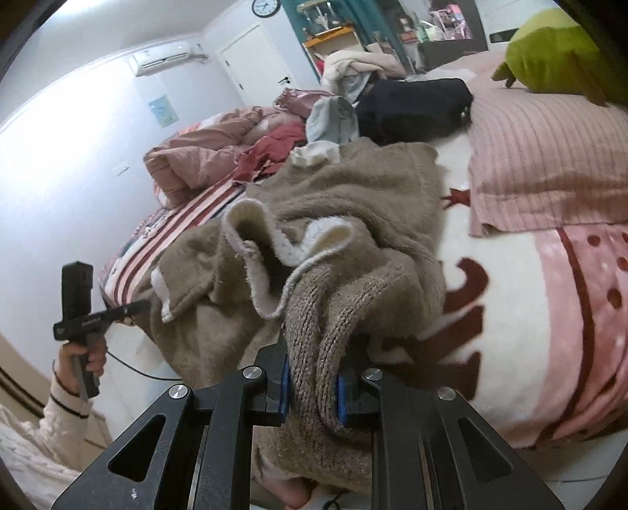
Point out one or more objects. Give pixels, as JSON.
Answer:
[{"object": "pink pillow", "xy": [549, 157]}]

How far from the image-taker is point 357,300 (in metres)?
0.098

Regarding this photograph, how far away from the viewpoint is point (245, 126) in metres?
1.015

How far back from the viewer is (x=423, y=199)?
0.666 feet

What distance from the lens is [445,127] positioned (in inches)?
13.62

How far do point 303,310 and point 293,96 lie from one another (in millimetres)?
1224

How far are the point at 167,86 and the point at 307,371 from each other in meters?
3.518

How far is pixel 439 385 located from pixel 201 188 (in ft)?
3.187

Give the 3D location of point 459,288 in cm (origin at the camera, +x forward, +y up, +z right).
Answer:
(15.7, -1.7, 11.3)

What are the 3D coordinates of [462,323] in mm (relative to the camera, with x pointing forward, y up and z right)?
(139, -40, 106)

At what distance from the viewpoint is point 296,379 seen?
0.082 meters

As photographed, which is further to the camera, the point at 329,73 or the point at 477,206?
the point at 329,73

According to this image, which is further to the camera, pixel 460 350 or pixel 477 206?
pixel 477 206

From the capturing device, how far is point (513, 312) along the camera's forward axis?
0.118 metres

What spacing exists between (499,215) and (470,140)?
0.810ft

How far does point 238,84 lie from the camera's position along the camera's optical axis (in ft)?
9.380

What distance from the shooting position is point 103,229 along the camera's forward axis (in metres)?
1.693

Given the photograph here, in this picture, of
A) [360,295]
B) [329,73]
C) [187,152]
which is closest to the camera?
[360,295]
